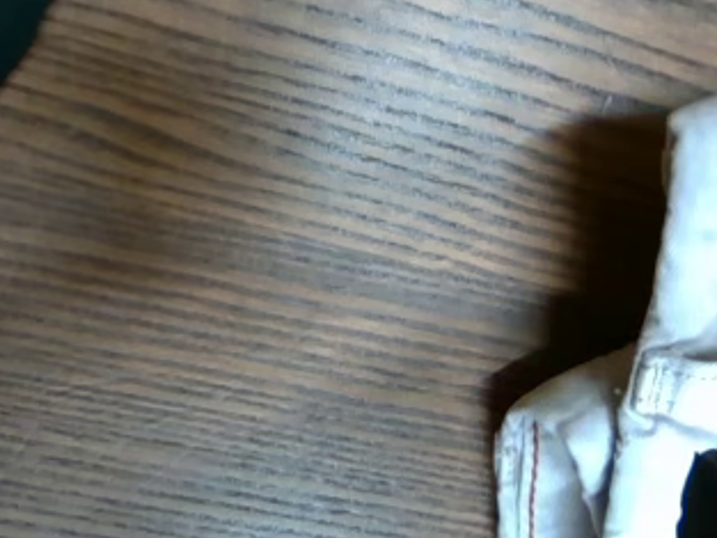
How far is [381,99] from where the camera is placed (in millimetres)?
151

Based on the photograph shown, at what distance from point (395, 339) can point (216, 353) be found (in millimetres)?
38

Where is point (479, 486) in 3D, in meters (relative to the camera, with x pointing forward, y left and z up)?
(0.169, -0.027, -0.048)

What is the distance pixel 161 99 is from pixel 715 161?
0.103 metres

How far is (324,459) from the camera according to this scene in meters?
0.162

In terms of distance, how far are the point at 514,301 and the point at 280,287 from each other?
5.0 centimetres

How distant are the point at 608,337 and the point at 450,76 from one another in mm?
67

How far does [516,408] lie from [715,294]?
0.150 feet

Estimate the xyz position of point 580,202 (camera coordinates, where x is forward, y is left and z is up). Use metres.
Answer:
(0.161, -0.048, 0.014)

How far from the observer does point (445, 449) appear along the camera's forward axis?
16.6 cm

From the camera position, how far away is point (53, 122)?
0.468 feet

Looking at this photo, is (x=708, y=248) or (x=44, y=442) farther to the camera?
(x=44, y=442)

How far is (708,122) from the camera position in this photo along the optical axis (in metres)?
0.128

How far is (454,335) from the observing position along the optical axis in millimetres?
162

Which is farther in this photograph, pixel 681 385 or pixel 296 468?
pixel 296 468

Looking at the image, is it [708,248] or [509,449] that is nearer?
[708,248]

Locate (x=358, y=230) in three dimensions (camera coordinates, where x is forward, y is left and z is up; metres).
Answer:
(0.155, 0.000, 0.008)

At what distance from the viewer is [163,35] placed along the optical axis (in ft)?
0.468

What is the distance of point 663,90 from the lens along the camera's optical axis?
0.160 m

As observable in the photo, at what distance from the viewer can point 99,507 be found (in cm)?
15.7
